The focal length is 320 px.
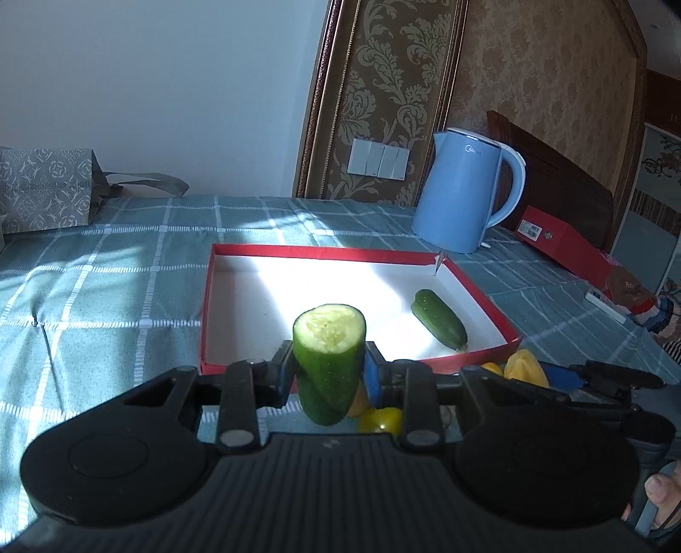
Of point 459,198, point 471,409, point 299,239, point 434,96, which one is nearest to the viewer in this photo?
point 471,409

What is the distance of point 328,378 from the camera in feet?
0.409

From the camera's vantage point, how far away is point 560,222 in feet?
2.029

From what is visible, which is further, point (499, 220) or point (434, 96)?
point (434, 96)

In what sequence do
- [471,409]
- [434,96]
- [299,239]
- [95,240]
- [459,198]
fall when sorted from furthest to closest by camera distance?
[434,96]
[459,198]
[299,239]
[95,240]
[471,409]

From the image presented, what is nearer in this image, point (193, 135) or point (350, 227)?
point (350, 227)

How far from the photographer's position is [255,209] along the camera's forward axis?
55.9cm

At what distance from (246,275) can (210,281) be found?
63mm

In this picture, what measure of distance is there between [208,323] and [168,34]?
25.47 inches

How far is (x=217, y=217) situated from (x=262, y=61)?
394 millimetres

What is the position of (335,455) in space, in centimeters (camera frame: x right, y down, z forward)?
(0.1, 3.6, 5.5)

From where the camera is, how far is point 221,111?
61.6 cm

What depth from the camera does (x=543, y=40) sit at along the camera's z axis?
2.698 feet

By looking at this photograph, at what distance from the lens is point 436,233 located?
1.920 ft

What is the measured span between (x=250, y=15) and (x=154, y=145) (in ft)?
1.212

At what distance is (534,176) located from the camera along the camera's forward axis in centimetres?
104.1

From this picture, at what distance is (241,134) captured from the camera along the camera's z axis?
65.9 cm

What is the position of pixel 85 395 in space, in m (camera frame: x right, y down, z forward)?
(-0.182, 0.093, 0.169)

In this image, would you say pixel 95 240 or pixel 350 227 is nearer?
pixel 95 240

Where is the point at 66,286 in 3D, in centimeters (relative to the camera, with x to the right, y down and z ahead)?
(-29.0, 1.8, 25.9)

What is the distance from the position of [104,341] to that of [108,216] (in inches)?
11.46

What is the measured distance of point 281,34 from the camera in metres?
0.569

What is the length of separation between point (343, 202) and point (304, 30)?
1.415ft
